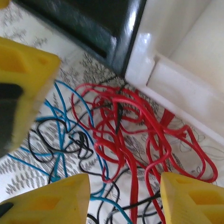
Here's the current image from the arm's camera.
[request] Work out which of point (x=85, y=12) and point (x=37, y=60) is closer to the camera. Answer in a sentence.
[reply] Between point (x=85, y=12) and point (x=37, y=60), the one more in the foreground is point (x=37, y=60).
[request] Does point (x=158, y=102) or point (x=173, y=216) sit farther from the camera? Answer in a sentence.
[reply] Out of point (x=158, y=102) and point (x=173, y=216), the one further from the camera is point (x=158, y=102).
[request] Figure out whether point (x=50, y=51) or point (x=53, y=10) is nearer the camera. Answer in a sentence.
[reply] Between point (x=53, y=10) and point (x=50, y=51), the lens is nearest to point (x=53, y=10).
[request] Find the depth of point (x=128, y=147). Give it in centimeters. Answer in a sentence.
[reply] Point (x=128, y=147) is at a depth of 14.3 centimeters.
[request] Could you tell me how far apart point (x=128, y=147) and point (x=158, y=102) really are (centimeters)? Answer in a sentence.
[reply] A straight line from point (x=128, y=147) to point (x=158, y=102) would be 4.9 centimeters long.
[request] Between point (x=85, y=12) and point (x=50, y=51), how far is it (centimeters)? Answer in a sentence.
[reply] The direct distance between point (x=50, y=51) and point (x=85, y=12) works out to 7.1 centimeters.
